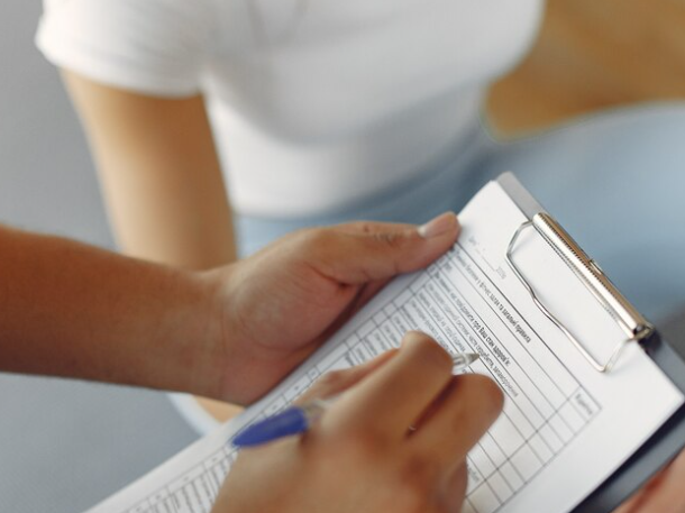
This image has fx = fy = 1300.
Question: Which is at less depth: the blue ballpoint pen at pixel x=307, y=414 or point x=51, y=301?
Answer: the blue ballpoint pen at pixel x=307, y=414

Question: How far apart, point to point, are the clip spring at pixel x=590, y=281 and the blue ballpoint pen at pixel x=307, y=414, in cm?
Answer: approximately 19.8cm

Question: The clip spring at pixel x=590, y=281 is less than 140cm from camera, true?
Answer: yes

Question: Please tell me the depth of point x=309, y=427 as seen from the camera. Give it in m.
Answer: approximately 0.772m

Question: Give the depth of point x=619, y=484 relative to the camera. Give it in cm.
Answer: approximately 78.0cm

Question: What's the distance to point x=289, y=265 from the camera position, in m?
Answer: approximately 0.940m

